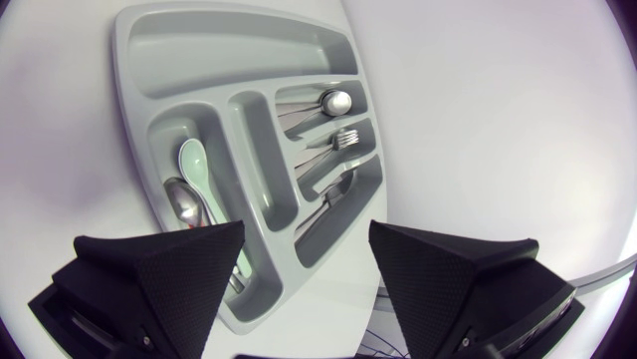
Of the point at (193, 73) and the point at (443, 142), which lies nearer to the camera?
Of the point at (193, 73) and the point at (443, 142), the lower depth value goes to the point at (193, 73).
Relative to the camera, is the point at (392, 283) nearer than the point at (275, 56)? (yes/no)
Yes.
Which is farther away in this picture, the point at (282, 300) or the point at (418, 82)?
Given the point at (282, 300) and the point at (418, 82), the farther one from the lens is the point at (418, 82).
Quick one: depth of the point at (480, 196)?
The camera is separated from the point at (480, 196) by 20.3 inches.
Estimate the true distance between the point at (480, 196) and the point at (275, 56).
The vector from the point at (480, 196) to the point at (275, 56) has a length of 25.1 inches.
